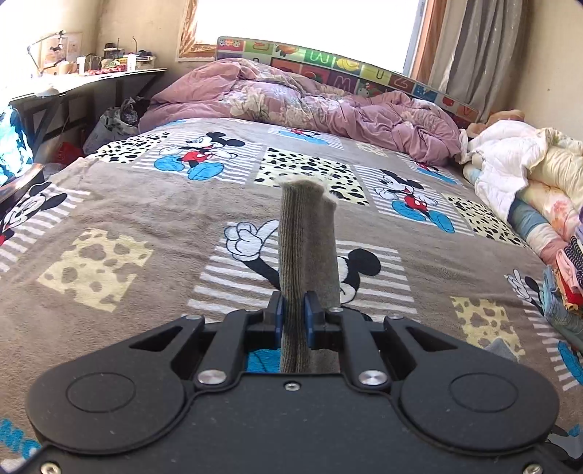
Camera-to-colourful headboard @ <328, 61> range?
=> 131.9 cm
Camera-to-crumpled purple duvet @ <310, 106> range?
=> 118.8 cm
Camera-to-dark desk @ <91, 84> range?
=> 77.3 cm
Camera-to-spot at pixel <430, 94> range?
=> 136.6 cm
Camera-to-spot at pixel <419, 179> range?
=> 91.8 cm
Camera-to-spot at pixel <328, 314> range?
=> 10.6 cm
